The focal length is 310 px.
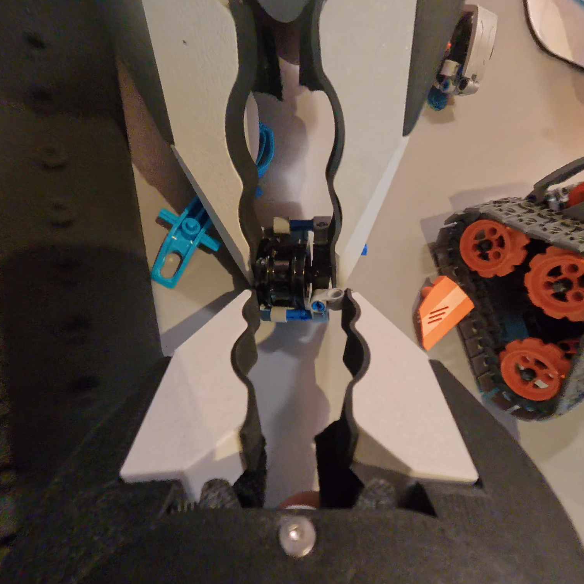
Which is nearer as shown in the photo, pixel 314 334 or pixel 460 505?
pixel 460 505

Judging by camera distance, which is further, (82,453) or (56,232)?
(56,232)

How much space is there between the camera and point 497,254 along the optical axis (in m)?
0.184

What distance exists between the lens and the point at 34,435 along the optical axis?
0.101 m

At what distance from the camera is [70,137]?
127 mm

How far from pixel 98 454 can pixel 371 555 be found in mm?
57

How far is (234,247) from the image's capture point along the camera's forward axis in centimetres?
12.8

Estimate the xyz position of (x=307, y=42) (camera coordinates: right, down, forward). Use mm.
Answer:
(6, -80, 109)

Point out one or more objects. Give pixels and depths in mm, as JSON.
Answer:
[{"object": "orange panel", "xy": [443, 311], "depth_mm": 180}, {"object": "mat", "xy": [30, 190], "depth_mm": 118}, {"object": "tracked vehicle", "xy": [540, 303], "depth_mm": 162}, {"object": "assembly", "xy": [291, 271], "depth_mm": 131}, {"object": "teal connector", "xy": [180, 249], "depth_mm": 142}]

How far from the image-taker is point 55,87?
0.424ft

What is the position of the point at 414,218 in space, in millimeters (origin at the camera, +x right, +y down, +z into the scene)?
(80, -46, 204)

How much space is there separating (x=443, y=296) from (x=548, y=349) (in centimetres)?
6.2

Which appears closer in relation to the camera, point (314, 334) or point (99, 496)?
point (99, 496)

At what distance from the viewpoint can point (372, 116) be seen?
98 millimetres

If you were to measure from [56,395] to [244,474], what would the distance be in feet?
0.262

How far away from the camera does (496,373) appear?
0.626 feet

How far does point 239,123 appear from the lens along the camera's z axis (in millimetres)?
114

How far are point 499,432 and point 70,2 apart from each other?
0.212m
